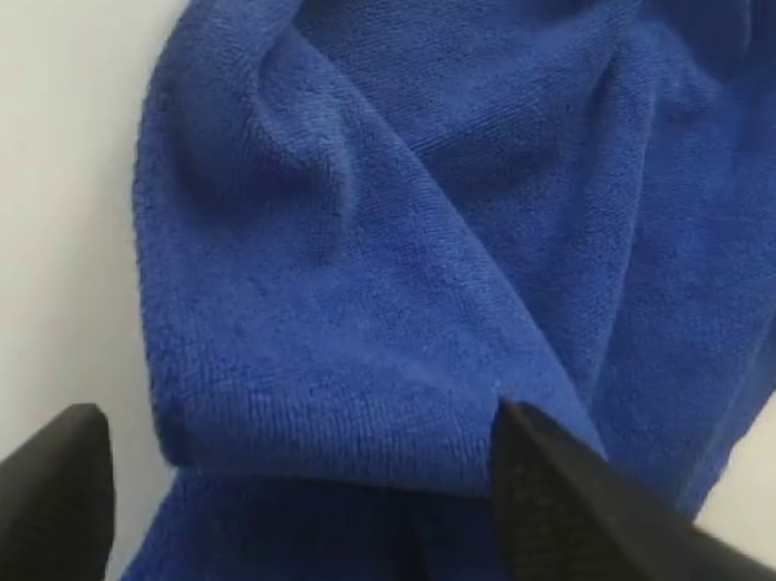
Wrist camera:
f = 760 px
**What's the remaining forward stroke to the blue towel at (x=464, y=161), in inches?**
3.9in

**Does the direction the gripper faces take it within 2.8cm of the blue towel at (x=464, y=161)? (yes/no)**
no

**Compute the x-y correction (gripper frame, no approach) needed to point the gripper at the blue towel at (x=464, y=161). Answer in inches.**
1.8in right, 0.9in up

